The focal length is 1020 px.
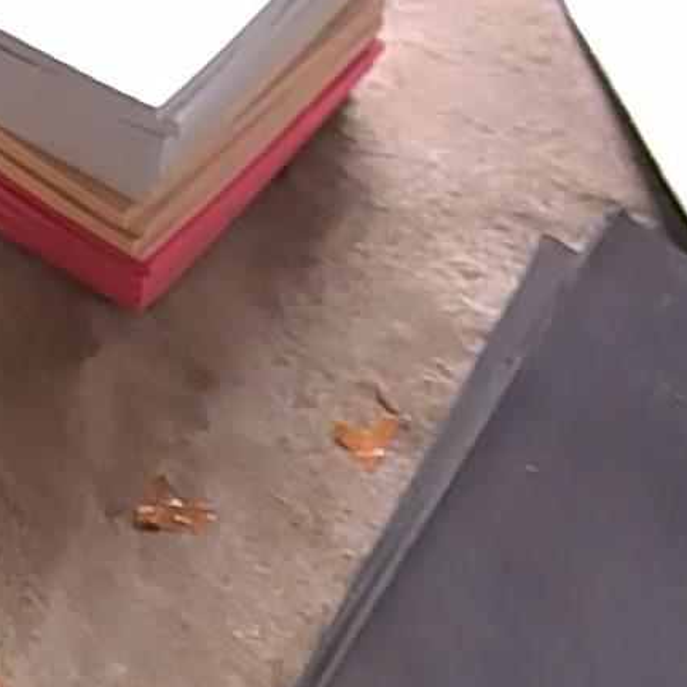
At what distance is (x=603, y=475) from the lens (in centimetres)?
61.0

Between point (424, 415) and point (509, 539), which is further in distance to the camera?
point (424, 415)

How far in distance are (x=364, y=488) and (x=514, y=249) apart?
23.6 centimetres

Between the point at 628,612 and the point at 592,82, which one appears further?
the point at 592,82

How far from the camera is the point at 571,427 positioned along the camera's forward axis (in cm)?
62.5

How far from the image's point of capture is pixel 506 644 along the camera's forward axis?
0.554 metres

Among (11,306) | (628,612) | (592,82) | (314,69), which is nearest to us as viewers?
(628,612)

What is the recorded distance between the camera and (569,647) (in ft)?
1.834

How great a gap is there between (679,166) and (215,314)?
49.3 centimetres

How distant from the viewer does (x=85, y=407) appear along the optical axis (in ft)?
2.100

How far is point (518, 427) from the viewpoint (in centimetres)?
61.8

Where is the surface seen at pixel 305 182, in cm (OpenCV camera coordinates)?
(-3.2, -12.1, 79.9)

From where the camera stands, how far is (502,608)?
56.4 cm

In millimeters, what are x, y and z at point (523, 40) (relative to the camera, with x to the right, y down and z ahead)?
(144, -249, 913)

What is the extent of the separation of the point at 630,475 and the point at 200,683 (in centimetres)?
27.2

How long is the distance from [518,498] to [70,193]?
12.91 inches

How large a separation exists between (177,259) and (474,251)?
8.90 inches

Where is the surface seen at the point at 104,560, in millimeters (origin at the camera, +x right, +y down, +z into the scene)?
(-141, 128, 585)

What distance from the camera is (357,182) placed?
79.9cm

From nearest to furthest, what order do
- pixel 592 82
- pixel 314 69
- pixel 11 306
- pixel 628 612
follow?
pixel 628 612 → pixel 11 306 → pixel 314 69 → pixel 592 82

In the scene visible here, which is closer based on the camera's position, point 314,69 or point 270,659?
point 270,659

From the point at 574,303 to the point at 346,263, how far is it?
16.3 cm

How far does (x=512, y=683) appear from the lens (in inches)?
21.41
